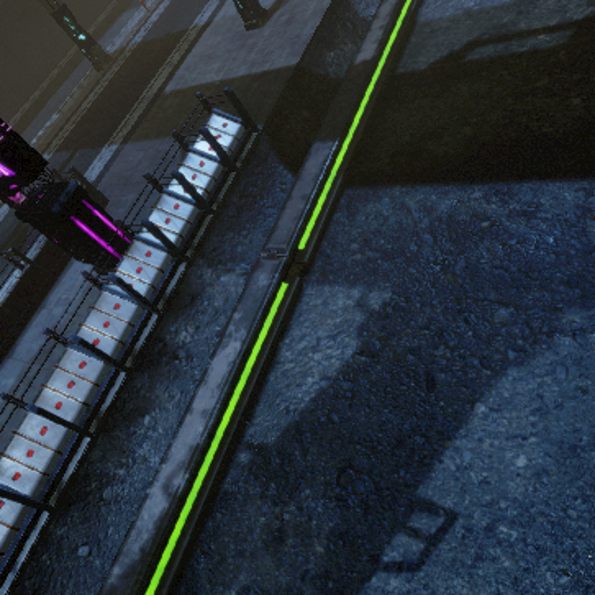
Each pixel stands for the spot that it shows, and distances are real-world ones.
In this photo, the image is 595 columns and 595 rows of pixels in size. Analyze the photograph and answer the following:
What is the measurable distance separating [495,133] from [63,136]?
46.1 ft

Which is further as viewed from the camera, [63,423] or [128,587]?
[63,423]

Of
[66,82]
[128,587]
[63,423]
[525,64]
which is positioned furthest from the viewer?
[66,82]

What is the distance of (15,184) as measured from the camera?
904 cm

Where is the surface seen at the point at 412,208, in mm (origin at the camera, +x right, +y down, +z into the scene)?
(2176, -1717, 9897)

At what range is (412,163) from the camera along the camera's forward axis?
34.6 ft

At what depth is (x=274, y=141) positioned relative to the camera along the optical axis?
11938 mm

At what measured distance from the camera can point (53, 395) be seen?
9084mm

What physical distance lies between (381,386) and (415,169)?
459cm

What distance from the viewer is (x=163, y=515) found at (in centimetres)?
801

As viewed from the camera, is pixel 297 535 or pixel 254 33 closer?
pixel 297 535

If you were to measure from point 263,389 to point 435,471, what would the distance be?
3246 millimetres

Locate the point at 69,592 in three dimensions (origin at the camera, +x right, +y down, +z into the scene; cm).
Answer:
(-352, 450, 844)

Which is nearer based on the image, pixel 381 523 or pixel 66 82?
pixel 381 523

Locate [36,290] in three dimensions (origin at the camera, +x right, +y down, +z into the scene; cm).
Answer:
(-602, -19, 1201)

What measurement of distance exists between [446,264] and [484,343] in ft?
5.27

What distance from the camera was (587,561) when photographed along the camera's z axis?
20.0 feet

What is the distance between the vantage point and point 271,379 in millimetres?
9328

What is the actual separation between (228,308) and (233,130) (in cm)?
419

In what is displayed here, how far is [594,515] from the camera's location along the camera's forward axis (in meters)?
6.26

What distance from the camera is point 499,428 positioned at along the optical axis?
23.6ft

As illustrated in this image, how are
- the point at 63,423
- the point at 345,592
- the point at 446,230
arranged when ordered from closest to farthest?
1. the point at 345,592
2. the point at 63,423
3. the point at 446,230

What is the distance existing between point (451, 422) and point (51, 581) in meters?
6.55
